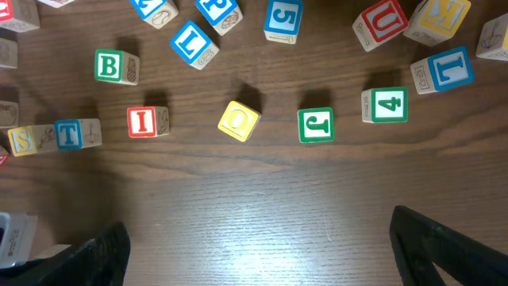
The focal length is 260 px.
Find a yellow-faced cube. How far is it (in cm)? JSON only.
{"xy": [240, 117], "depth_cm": 23.7}
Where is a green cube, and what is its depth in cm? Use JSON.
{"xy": [117, 64], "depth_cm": 24.9}
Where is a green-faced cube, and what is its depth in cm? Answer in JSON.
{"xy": [316, 131], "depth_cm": 22.9}
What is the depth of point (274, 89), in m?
0.260
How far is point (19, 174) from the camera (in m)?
0.314
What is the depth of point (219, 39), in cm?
26.2
